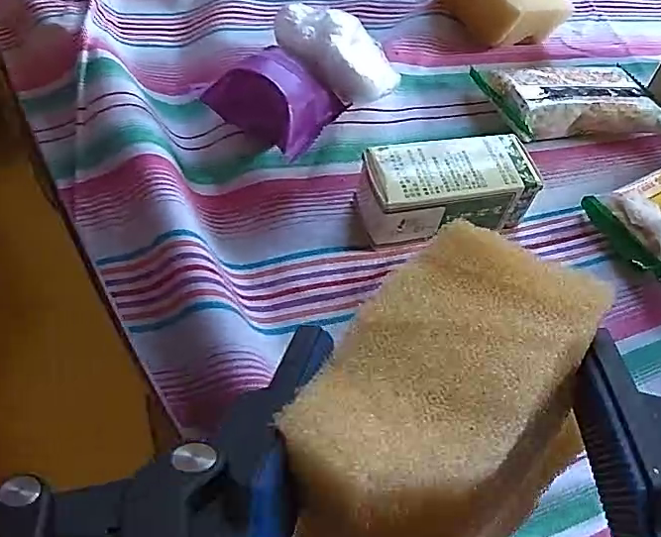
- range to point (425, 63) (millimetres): 323
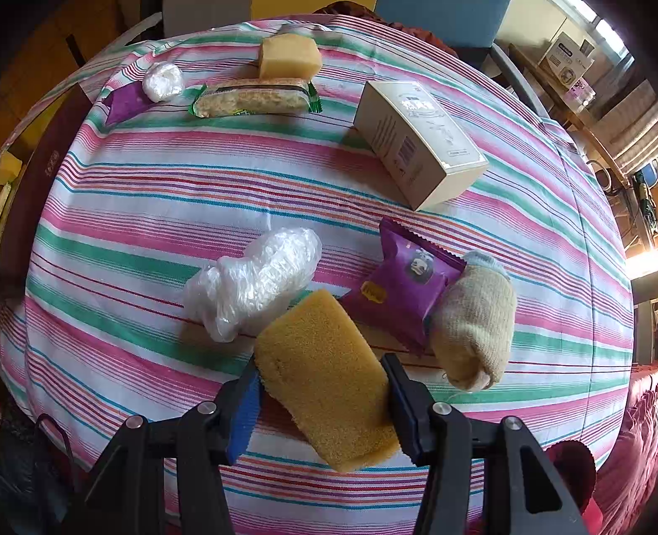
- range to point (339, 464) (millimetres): 82
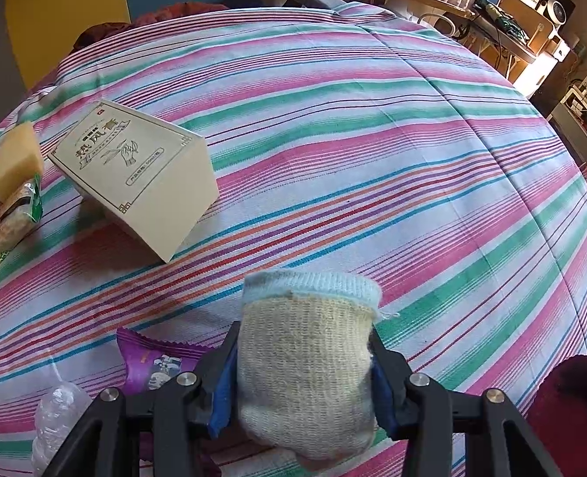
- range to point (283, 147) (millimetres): 172
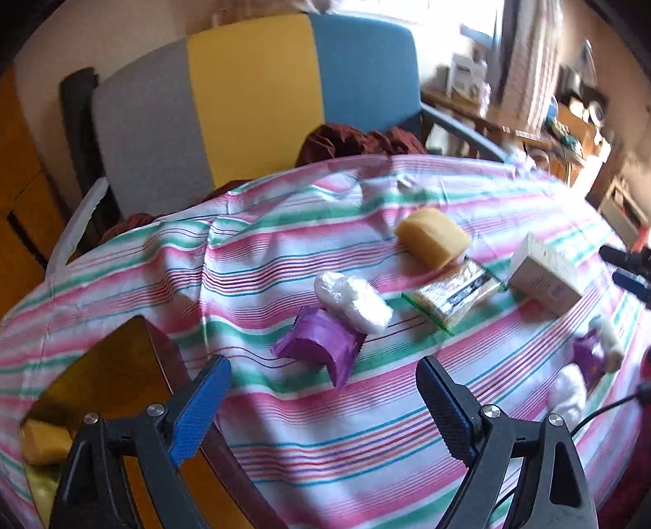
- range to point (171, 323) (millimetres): 218
